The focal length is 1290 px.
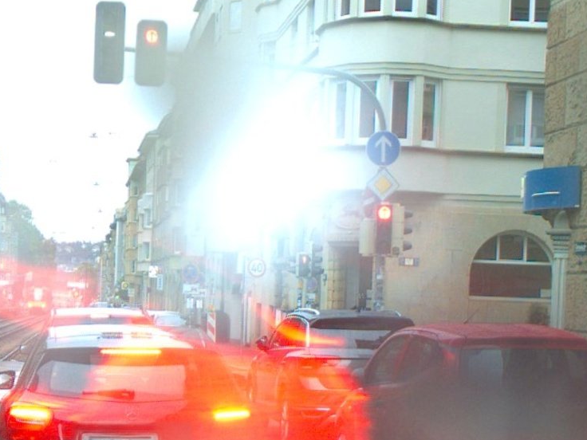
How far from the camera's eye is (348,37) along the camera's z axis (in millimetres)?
35283

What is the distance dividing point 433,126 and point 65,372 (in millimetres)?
28602

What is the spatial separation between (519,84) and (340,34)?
498 cm

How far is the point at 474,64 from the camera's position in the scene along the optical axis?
3571 cm

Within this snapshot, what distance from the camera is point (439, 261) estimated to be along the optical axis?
35.3 meters

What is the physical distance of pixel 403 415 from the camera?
997cm

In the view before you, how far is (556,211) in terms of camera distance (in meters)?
19.8

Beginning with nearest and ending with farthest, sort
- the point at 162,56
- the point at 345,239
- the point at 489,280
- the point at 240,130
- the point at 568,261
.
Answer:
the point at 568,261 < the point at 162,56 < the point at 345,239 < the point at 489,280 < the point at 240,130

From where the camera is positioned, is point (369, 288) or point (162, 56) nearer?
point (162, 56)

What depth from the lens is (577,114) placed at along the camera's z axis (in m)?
19.2

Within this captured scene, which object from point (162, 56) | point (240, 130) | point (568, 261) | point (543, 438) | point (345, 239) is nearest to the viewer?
point (543, 438)

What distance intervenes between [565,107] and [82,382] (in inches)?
529

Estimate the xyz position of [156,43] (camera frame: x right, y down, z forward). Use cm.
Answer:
(-233, -287, 2202)

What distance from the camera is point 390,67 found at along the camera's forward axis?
34.9 m

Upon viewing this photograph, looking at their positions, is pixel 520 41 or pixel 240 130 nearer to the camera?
pixel 520 41

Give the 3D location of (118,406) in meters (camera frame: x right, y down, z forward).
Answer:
(-1.02, 1.03, 7.43)

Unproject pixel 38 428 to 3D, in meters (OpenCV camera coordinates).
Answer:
(-1.49, 1.17, 7.41)

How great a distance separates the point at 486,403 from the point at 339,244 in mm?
26327

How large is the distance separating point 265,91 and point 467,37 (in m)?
14.8

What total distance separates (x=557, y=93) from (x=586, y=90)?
1.10 m

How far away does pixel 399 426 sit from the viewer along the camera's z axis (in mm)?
10068

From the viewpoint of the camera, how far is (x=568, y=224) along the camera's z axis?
19117 mm

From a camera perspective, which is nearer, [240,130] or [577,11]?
[577,11]
